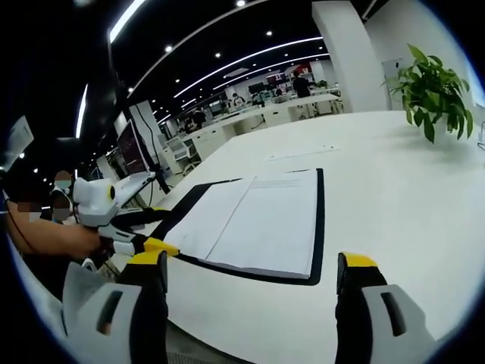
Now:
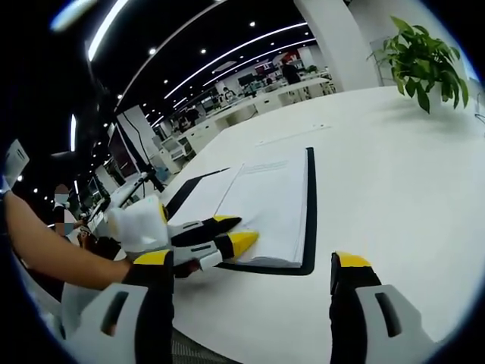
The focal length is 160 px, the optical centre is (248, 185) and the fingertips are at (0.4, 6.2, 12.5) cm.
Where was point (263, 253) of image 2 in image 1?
[272, 264]
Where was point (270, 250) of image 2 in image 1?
[279, 262]
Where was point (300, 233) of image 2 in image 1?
[309, 249]
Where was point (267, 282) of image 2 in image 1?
[276, 290]
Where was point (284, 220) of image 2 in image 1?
[294, 236]
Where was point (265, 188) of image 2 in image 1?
[277, 204]
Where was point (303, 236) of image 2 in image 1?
[311, 252]
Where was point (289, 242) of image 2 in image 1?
[298, 256]
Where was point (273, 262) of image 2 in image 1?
[281, 273]
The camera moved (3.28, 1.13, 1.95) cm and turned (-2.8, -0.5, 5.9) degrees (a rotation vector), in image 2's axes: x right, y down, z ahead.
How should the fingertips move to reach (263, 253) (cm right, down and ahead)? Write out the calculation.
Match in image 1: (272, 264)
Lens distortion: too large to triangulate
Estimated depth ≈ 20.1 cm
Right of the camera ≈ 2.0 cm
Down from the camera ≈ 9.1 cm
Offset = (right, down, depth) − fingertips = (2.0, 9.1, 20.1) − (0.4, 6.2, 12.5) = (1.6, 2.9, 7.6) cm
Would closing now pinch that exact spot? no
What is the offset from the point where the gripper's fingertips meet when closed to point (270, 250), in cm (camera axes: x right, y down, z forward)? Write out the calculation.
Match in image 1: (279, 262)
Lens distortion: too large to triangulate
Estimated depth ≈ 19.9 cm
Right of the camera ≈ 2.9 cm
Down from the camera ≈ 8.6 cm
Offset = (right, down, depth) − fingertips = (2.9, 8.6, 19.9) − (0.4, 6.2, 12.5) = (2.5, 2.4, 7.4) cm
Would closing now pinch that exact spot? no
